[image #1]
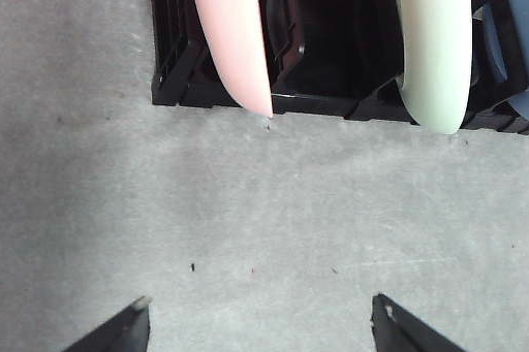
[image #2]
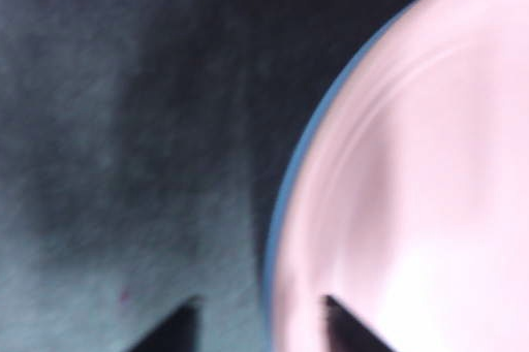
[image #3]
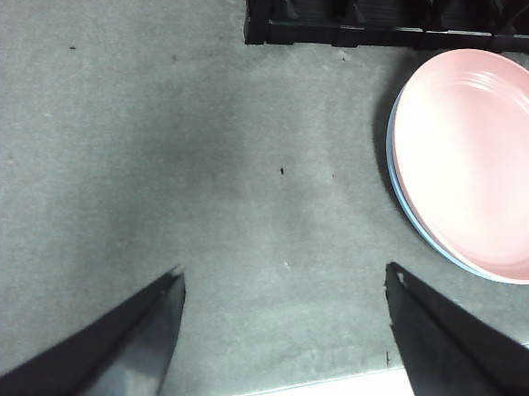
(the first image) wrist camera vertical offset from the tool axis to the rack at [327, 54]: up by 47 mm
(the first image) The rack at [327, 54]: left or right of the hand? right
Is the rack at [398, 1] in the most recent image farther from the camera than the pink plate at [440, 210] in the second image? yes
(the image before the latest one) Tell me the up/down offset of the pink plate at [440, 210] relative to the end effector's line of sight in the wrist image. up by 9 mm
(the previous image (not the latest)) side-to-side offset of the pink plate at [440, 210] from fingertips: right by 62 mm
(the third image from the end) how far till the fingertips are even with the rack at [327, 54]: 300 mm
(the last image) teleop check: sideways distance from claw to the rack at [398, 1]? right by 104 mm
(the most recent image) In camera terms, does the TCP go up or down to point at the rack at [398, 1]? up
